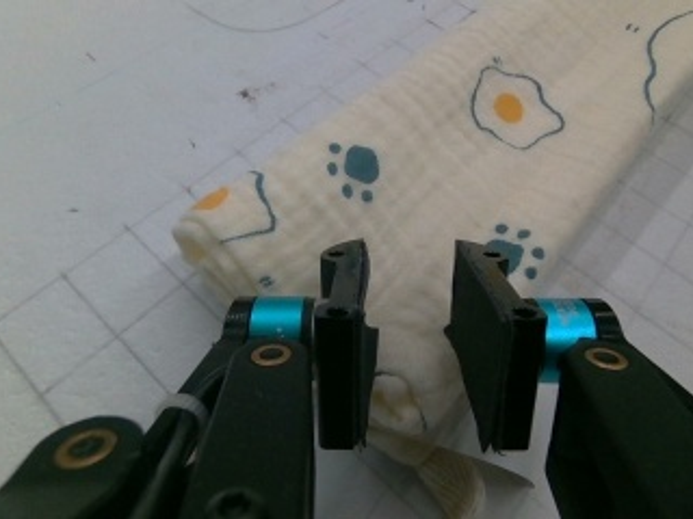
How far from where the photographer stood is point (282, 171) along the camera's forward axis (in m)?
0.116

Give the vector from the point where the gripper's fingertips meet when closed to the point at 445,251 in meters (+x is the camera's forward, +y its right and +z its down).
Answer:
(0.002, 0.010, -0.009)

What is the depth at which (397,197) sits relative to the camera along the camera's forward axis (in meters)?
0.125

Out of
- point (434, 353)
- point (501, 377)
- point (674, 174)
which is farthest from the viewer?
point (674, 174)

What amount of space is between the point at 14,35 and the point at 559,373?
0.675ft

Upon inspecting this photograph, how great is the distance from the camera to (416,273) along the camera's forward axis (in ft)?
0.361

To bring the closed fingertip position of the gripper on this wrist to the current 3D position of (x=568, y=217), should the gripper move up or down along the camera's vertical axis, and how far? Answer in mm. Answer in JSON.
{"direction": "up", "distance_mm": 19}

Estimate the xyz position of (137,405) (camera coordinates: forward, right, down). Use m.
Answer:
(0.110, -0.048, 0.034)

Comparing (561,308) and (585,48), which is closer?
(561,308)

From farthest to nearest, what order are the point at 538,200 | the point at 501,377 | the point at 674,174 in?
the point at 674,174 → the point at 538,200 → the point at 501,377

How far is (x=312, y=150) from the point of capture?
0.401 feet

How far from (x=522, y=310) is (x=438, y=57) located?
0.371 ft

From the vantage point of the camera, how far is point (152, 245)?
0.431 feet

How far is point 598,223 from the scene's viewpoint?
5.45 inches

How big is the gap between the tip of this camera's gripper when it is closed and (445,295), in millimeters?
11

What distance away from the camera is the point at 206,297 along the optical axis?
0.394ft

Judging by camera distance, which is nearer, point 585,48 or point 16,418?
point 16,418

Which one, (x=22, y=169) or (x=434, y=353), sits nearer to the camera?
(x=434, y=353)

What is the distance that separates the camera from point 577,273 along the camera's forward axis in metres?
0.127

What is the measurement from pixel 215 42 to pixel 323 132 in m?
0.078

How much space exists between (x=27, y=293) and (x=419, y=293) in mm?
100

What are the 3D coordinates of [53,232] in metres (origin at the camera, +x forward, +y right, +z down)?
(0.132, -0.081, -0.007)

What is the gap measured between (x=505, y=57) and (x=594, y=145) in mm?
46

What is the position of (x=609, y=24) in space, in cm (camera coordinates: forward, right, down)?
(17.3, 10.0, -8.9)

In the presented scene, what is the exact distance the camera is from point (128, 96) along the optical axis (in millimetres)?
159

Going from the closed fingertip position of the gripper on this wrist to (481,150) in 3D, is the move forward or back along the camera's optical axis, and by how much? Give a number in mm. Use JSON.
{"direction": "forward", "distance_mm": 28}

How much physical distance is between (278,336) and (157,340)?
5.2 centimetres
